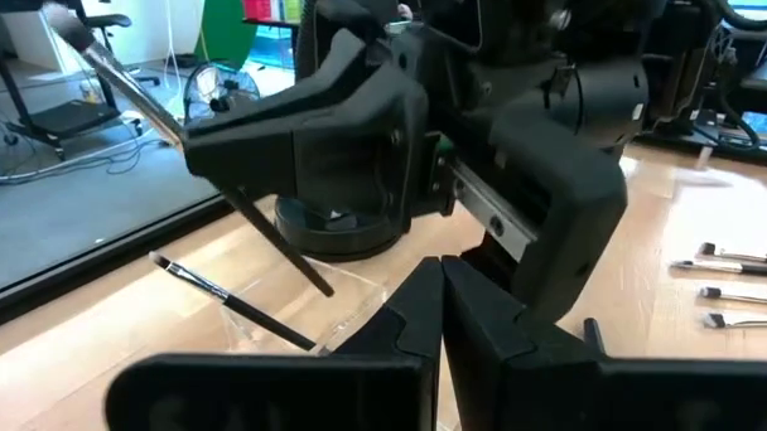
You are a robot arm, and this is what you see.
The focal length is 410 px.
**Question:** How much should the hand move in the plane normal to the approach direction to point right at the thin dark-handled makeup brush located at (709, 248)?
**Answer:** It's 28.8 cm to the right and 11.2 cm down.

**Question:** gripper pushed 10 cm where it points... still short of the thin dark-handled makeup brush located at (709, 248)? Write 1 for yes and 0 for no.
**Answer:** 1

